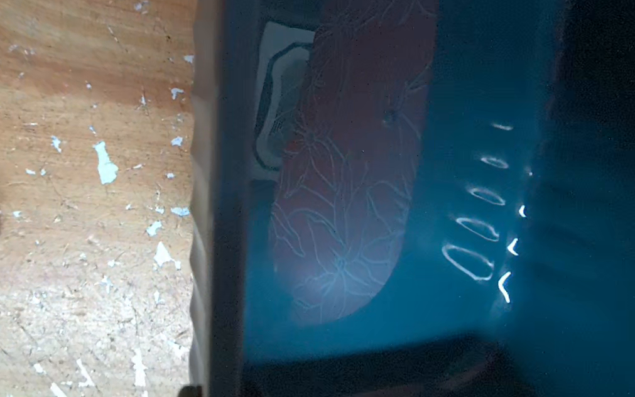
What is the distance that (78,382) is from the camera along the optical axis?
209 mm

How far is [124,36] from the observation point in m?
0.185

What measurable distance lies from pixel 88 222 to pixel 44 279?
0.036 m

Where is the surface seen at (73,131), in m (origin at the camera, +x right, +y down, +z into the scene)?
(-0.119, -0.030, 0.184)

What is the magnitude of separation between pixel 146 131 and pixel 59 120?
0.042 metres

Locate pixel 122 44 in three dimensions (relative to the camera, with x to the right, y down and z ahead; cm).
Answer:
(-9.4, -6.9, 18.5)

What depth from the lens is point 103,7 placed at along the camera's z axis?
17.9cm

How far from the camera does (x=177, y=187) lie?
0.208 metres

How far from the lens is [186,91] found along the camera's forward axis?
200 millimetres

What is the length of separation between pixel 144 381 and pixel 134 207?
3.59 inches

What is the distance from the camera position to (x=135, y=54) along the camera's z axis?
0.188 metres

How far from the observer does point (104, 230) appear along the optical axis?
0.199 metres

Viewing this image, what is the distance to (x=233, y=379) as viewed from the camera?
7.9 cm
